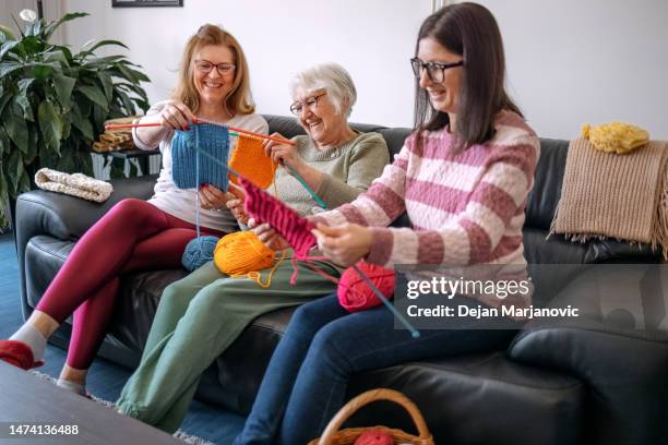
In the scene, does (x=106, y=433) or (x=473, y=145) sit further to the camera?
(x=473, y=145)

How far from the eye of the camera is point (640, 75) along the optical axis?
7.07 ft

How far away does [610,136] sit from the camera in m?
1.79

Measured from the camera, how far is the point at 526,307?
1425 mm

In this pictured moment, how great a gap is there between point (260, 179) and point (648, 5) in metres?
1.29

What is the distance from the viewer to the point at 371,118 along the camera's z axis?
110 inches

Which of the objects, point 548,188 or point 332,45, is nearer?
point 548,188

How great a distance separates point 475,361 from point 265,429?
444mm

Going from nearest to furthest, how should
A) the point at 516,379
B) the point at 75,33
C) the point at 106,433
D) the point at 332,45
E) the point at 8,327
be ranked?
1. the point at 106,433
2. the point at 516,379
3. the point at 8,327
4. the point at 332,45
5. the point at 75,33

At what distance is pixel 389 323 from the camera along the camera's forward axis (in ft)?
4.59

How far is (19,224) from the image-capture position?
7.30 ft

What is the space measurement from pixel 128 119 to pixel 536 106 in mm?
1489

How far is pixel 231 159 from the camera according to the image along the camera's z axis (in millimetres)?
1821

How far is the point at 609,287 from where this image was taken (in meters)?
1.59

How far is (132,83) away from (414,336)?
84.8 inches

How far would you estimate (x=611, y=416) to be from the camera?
4.43 ft

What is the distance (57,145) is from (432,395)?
174 cm

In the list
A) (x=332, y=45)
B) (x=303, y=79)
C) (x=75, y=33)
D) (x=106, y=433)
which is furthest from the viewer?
(x=75, y=33)

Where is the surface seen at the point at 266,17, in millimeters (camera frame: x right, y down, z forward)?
(-291, -888, 3043)

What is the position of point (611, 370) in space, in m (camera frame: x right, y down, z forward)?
(0.52, 0.28, 1.32)

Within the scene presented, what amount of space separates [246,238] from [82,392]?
58 cm

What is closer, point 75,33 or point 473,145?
point 473,145

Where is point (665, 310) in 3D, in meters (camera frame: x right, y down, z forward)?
(0.67, 0.18, 1.43)
